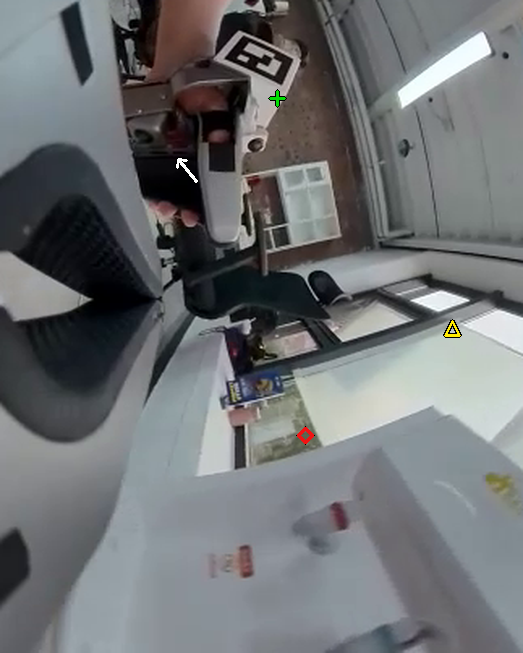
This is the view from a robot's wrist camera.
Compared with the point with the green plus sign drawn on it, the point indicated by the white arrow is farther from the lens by four centimetres.
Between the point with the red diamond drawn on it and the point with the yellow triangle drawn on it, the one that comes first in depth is the point with the red diamond drawn on it.
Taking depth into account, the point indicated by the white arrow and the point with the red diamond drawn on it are one hundred twenty-four centimetres apart.
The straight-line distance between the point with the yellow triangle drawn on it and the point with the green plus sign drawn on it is one hundred eighty-seven centimetres.
